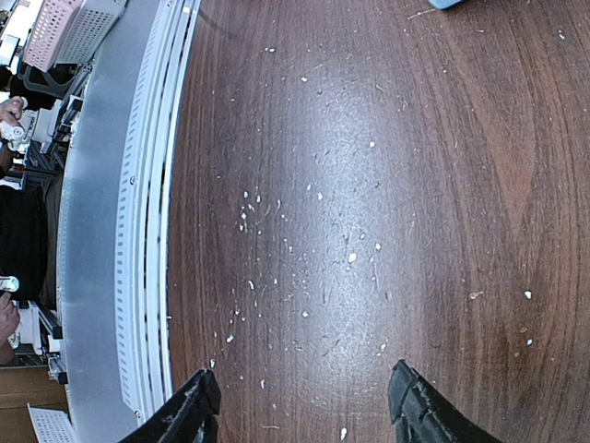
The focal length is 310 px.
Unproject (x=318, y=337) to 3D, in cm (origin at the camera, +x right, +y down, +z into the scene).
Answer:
(1.1, 6.7, 16.9)

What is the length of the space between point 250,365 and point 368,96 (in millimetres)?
188

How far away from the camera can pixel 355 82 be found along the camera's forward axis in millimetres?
172

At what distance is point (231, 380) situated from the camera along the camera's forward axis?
0.206 metres

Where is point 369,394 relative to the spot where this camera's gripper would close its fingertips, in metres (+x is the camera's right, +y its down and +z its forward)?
(0.036, 0.039, 0.054)

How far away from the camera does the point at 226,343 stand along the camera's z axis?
0.699 feet

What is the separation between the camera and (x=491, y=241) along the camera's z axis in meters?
0.122

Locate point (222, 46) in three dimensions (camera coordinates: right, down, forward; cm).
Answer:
(-7.3, -16.5, 26.1)

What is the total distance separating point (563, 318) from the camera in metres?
0.097

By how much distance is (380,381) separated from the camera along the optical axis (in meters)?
0.144

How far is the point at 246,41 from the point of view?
0.241m

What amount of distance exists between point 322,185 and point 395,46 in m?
0.095

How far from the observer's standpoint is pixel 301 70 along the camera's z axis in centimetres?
19.8

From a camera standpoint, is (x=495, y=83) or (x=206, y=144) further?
(x=206, y=144)

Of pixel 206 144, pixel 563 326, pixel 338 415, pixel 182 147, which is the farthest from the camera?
pixel 182 147

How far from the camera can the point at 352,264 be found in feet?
0.533

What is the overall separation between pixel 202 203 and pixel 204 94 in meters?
0.106

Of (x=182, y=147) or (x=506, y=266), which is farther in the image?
(x=182, y=147)

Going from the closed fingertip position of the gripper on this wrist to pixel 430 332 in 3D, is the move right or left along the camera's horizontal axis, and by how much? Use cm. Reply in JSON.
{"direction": "right", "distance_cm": 6.0}

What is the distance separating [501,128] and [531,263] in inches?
2.49

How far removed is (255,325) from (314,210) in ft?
0.281

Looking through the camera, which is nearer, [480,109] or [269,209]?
[480,109]

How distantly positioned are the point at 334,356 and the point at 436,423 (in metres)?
0.109

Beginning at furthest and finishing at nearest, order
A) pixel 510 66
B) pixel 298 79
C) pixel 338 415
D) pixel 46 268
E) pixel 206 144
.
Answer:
1. pixel 46 268
2. pixel 206 144
3. pixel 298 79
4. pixel 338 415
5. pixel 510 66

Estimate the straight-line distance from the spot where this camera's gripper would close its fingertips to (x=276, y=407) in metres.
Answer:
0.114

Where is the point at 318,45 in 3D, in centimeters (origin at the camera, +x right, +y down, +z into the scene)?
(1.3, -11.9, 19.2)

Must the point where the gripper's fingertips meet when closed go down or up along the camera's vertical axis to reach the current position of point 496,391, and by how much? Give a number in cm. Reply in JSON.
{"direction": "down", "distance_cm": 2.5}
